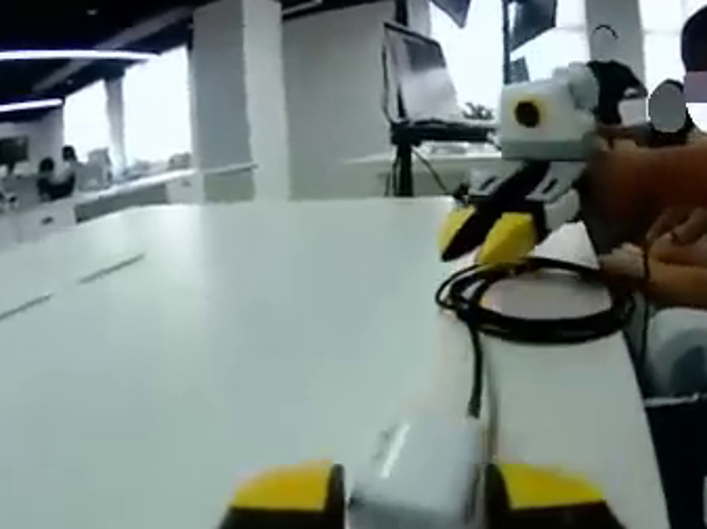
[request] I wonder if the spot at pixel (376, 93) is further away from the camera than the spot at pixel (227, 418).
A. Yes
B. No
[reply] A
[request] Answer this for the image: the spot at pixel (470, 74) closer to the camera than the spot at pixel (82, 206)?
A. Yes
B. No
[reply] B
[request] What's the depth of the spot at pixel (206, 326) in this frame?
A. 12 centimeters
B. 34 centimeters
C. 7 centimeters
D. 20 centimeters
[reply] B
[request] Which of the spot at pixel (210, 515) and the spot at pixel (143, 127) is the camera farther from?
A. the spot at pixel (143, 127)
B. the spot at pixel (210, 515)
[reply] A
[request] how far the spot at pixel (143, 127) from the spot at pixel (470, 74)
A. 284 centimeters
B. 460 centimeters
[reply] B
